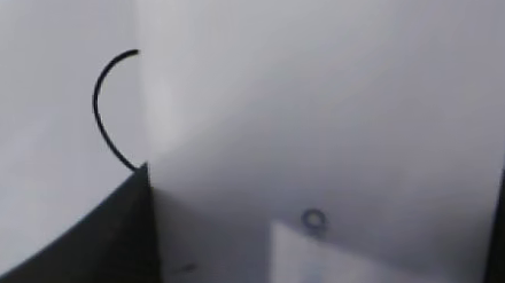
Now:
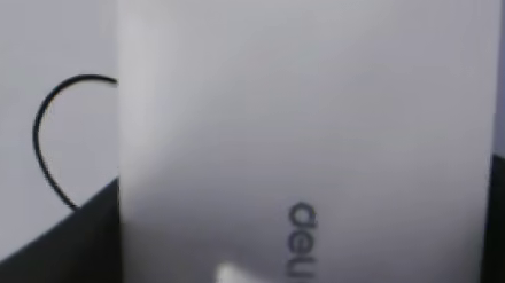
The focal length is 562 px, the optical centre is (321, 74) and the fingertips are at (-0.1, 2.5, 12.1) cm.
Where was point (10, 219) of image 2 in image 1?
[73, 178]
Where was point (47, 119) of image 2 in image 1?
[104, 89]
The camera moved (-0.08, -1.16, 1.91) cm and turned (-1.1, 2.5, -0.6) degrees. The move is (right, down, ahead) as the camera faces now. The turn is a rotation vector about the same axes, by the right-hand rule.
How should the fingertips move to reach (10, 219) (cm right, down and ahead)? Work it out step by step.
In image 1: (73, 178)
Lens distortion: small
Without the rotation = (73, 178) rotated by (1.1, -2.5, 0.6) degrees = (43, 166)
Disparity in y = 166 − 219 = -53 px
Pixels from centre = 166 − 74 = 92 px
Depth = (focal length × move down − pixels from centre × move ahead) ÷ disparity = (562 × (-1.16) − 92 × 1.91) ÷ (-53) = (-651.92 − 175.72) ÷ (-53) = -827.64 ÷ (-53) = 15.6 cm
Right of the camera = (x − centre x) × depth ÷ focal length = (10 − 321) × 15.6 ÷ 562 = -8.6 cm
Down from the camera = (y − centre y) × depth ÷ focal length = (219 − 74) × 15.6 ÷ 562 = 4.0 cm
Offset = (right, down, depth) − fingertips = (-8.6, 4.0, 15.6) − (-0.1, 2.5, 12.1) = (-8.5, 1.5, 3.5) cm
Would the fingertips close on that exact spot? no
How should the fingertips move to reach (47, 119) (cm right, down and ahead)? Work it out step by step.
In image 1: (104, 89)
Lens distortion: small
Without the rotation = (104, 89) rotated by (1.1, -2.5, 0.6) degrees = (75, 76)
Disparity in y = 76 − 119 = -43 px
Pixels from centre = 76 − 74 = 2 px
Depth = (focal length × move down − pixels from centre × move ahead) ÷ disparity = (562 × (-1.16) − 2 × 1.91) ÷ (-43) = (-651.92 − 3.82) ÷ (-43) = -655.74 ÷ (-43) = 15.2 cm
Right of the camera = (x − centre x) × depth ÷ focal length = (47 − 321) × 15.2 ÷ 562 = -7.4 cm
Down from the camera = (y − centre y) × depth ÷ focal length = (119 − 74) × 15.2 ÷ 562 = 1.2 cm
Offset = (right, down, depth) − fingertips = (-7.4, 1.2, 15.2) − (-0.1, 2.5, 12.1) = (-7.3, -1.3, 3.1) cm
Would the fingertips close on that exact spot? no
